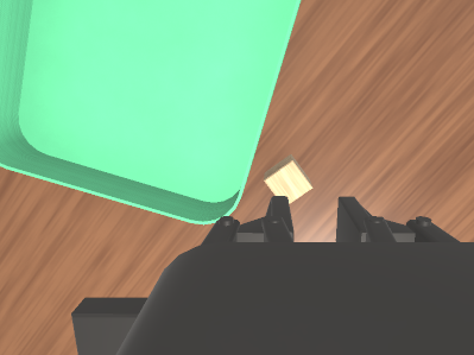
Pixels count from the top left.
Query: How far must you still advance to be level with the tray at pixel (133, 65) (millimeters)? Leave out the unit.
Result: 132
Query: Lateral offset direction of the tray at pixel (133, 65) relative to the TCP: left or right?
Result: left
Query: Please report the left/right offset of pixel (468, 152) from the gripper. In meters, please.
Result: 0.137 to the right
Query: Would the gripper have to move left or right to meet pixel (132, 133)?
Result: left
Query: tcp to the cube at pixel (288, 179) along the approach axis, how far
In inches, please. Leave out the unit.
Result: 4.2
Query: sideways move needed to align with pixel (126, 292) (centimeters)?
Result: 14.2 to the left
